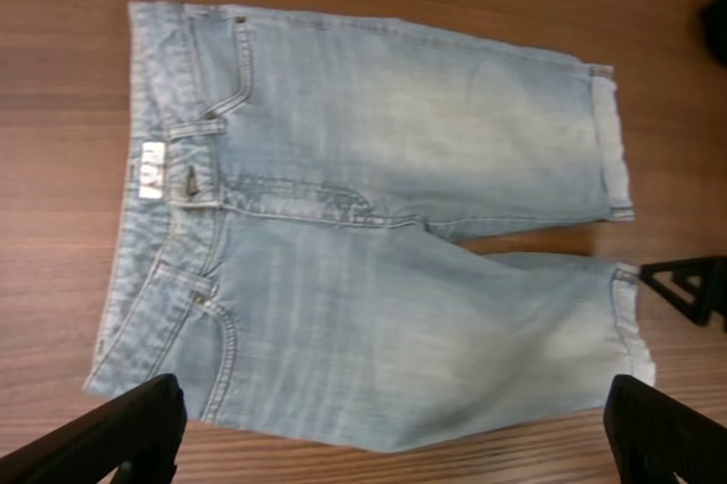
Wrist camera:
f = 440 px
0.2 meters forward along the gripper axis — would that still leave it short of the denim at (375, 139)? yes
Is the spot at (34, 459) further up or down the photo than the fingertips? down
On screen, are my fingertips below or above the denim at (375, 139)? below
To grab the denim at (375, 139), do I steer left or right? left
